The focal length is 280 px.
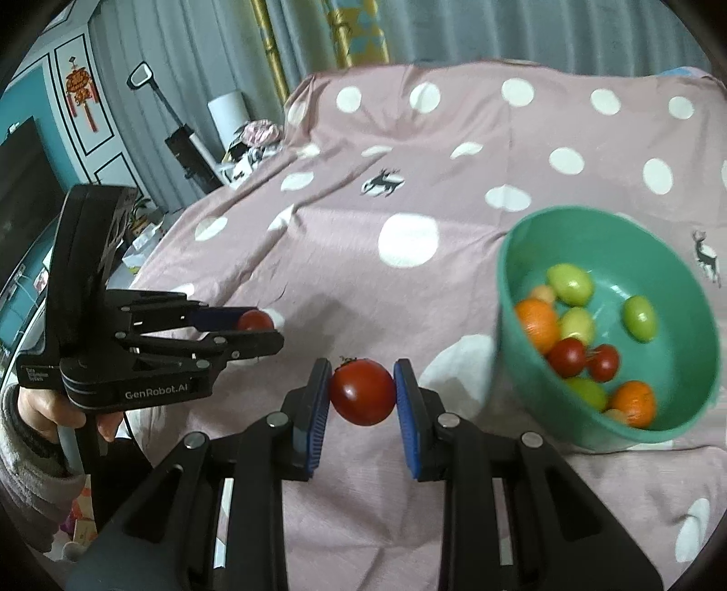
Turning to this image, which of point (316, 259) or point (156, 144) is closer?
point (316, 259)

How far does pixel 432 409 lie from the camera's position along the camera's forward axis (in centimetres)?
8.7

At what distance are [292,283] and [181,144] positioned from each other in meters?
1.315

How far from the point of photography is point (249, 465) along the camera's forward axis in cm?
5.7

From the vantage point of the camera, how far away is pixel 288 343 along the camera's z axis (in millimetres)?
251

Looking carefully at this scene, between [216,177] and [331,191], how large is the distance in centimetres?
121.5

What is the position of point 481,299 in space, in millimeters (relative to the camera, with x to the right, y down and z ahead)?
(92, 2, 207)

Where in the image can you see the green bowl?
[682,428]

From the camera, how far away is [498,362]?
176 mm

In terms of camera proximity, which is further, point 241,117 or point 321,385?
point 241,117

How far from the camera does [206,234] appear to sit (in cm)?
44.5

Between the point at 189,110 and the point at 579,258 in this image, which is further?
the point at 189,110

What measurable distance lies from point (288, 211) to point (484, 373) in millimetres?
313

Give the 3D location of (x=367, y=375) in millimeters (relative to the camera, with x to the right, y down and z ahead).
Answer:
(1, 32, 110)

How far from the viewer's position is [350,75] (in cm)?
52.0

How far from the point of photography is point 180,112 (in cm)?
109.9

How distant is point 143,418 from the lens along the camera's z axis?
193mm

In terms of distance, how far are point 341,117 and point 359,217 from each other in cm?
42.8
